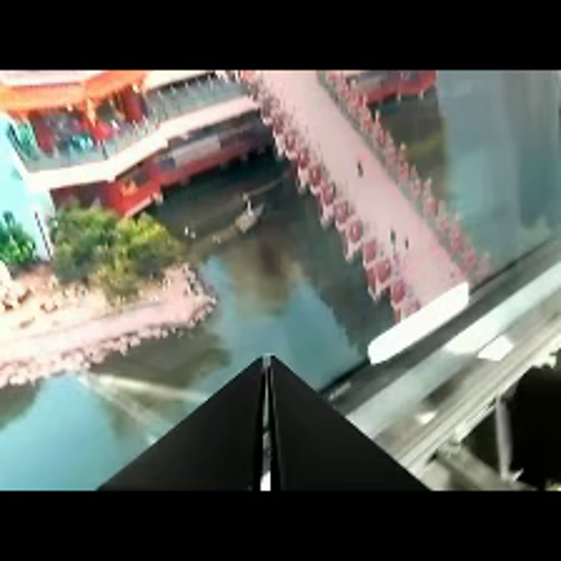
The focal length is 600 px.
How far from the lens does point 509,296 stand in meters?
0.72

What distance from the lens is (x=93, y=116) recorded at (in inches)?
13.47

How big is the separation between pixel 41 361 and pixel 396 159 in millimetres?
343

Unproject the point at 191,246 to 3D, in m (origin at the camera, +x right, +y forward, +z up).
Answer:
(-0.047, 0.404, 0.029)

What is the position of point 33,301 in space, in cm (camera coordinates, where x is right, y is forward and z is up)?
(-12.9, 34.0, -0.7)

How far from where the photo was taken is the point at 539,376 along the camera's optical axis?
71.7 cm

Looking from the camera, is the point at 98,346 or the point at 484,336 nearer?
the point at 98,346

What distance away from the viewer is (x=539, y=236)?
0.74m

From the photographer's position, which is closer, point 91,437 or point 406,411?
point 91,437

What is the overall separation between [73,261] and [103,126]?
0.08 m

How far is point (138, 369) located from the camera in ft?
1.30

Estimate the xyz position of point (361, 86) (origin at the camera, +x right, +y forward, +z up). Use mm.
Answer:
(81, 483, 164)

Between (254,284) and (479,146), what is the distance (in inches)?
12.32

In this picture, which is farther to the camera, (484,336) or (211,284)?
(484,336)

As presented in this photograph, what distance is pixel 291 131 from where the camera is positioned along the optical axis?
44.3 cm

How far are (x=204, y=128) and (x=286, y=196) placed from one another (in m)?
0.09

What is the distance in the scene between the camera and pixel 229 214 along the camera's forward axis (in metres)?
0.42

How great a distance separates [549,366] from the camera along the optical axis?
2.426ft

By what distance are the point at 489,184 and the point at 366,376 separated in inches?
9.94

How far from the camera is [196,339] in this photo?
0.42 metres
